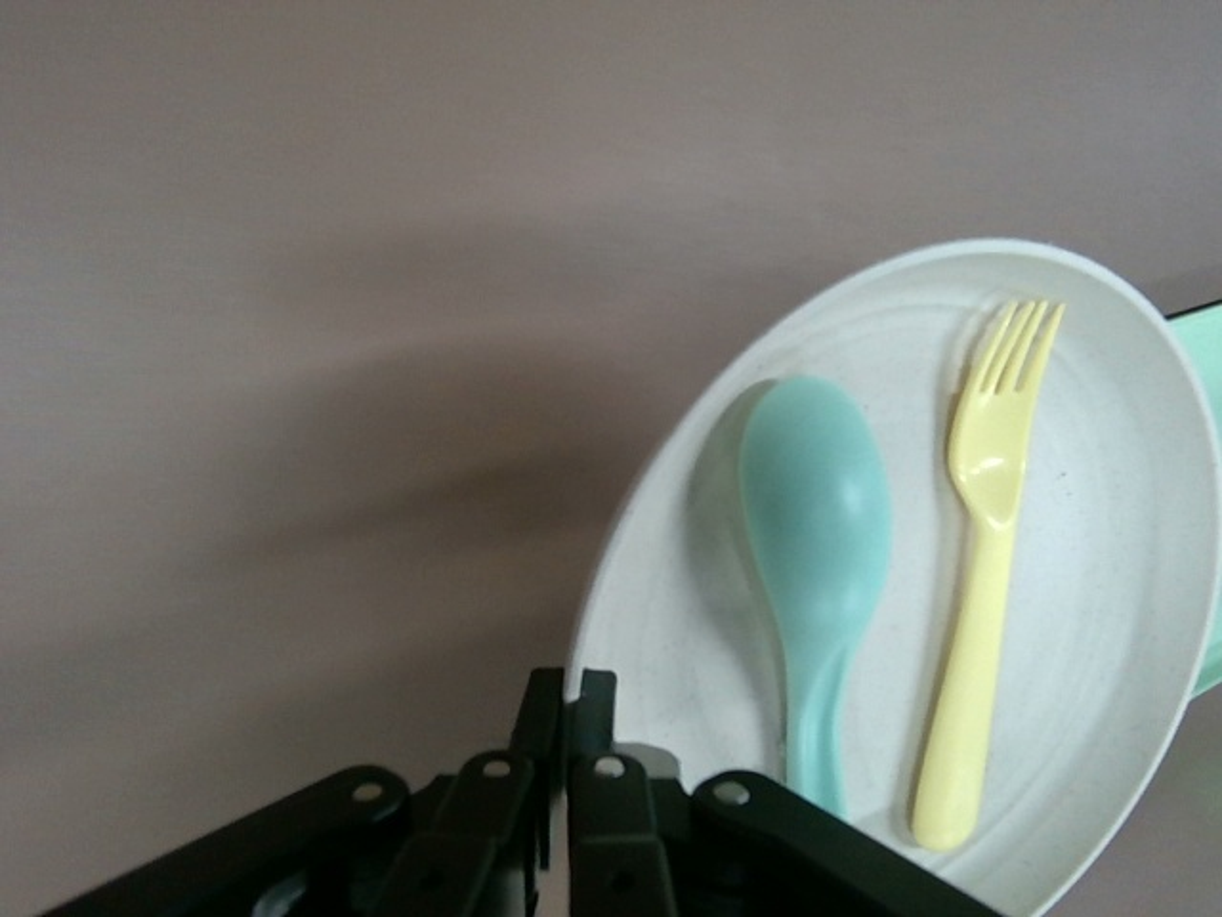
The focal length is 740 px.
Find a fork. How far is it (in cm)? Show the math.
Position in the image: (990, 428)
Edge pixels: (927, 846), (1018, 304)
Size in pixels = sqrt((1018 - 927)**2 + (846 - 304)**2) = 550 px
Physical size ~ 15.1 cm
Depth = focal length * physical size / size in pixels = 740 * 15.1 / 550 = 20.3 cm
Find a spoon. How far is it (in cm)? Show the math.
Position in the image: (812, 478)
Edge pixels: (770, 604), (883, 586)
Size in pixels = sqrt((883 - 770)**2 + (604 - 586)**2) = 114 px
Physical size ~ 2.6 cm
Depth = focal length * physical size / size in pixels = 740 * 2.6 / 114 = 16.9 cm
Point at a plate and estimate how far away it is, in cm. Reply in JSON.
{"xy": [1114, 583], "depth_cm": 21.9}
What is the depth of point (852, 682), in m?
0.195
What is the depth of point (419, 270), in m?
0.254
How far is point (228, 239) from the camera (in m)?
0.230
